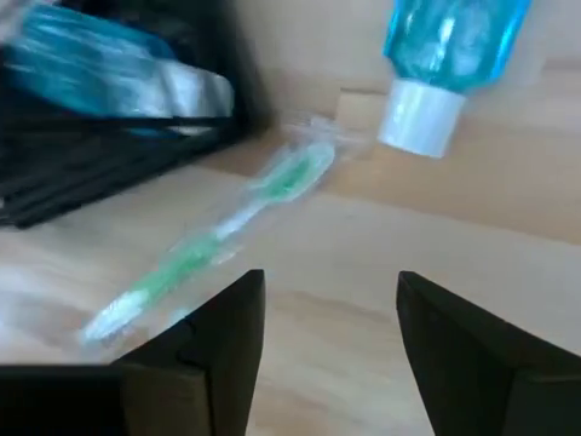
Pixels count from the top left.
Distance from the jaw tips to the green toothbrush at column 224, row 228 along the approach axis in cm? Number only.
7.1
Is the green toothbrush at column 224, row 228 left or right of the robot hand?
left
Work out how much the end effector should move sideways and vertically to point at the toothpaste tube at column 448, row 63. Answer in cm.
right: 3.6, then up: 5.8
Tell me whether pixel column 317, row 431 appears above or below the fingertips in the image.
below
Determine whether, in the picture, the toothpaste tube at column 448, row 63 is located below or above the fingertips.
above
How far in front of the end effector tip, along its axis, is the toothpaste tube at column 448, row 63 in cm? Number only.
3.3
